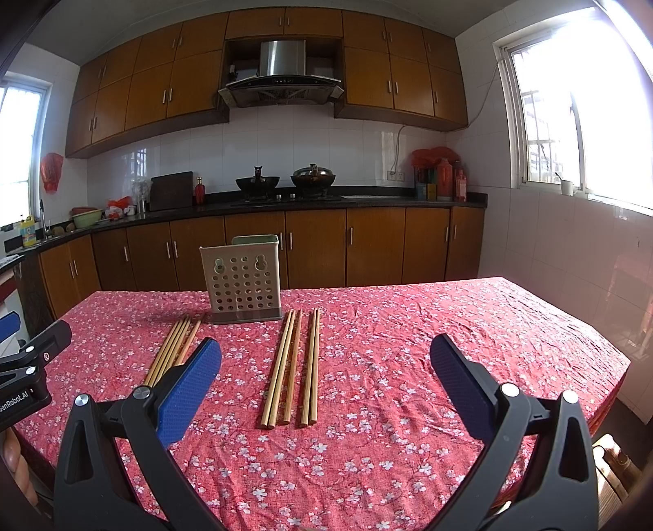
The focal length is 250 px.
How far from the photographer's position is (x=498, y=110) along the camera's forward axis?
1.316 meters

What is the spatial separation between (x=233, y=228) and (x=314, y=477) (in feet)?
4.867

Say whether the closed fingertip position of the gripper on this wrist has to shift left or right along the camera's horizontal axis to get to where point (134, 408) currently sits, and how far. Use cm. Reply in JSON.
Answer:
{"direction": "left", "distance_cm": 6.1}

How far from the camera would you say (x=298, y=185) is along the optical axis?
1.726m

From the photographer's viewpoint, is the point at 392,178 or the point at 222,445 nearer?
the point at 222,445

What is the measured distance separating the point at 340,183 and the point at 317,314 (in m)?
1.787

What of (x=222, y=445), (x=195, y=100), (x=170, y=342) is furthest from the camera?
(x=195, y=100)

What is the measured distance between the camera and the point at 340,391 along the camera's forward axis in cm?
27.7

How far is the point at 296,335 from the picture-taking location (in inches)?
15.29

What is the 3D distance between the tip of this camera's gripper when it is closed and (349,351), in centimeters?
24.5

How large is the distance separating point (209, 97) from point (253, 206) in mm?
919

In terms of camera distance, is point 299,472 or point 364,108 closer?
point 299,472

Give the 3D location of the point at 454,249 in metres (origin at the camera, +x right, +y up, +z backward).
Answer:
(0.986, 0.122, -1.768)

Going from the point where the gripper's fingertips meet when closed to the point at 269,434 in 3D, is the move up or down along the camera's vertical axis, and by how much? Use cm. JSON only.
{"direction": "down", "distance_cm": 13.5}

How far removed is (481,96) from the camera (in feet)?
4.720

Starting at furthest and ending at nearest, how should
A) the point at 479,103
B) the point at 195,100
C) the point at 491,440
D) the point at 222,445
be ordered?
1. the point at 479,103
2. the point at 195,100
3. the point at 222,445
4. the point at 491,440

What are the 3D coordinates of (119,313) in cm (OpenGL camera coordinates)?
(-46.5, -10.9, -41.9)

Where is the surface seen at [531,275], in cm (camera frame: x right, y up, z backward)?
(140.1, -7.0, -129.3)

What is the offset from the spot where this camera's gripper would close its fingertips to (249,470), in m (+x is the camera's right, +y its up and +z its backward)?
(-0.071, -0.151, -0.036)

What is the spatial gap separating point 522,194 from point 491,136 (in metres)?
0.555

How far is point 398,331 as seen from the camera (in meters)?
0.407

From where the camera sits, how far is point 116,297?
49.3 cm

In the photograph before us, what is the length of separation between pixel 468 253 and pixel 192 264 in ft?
6.722

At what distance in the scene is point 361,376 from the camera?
0.988 ft

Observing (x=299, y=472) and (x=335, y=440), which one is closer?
(x=299, y=472)

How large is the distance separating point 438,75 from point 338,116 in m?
0.980

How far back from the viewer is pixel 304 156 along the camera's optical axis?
194.7 cm
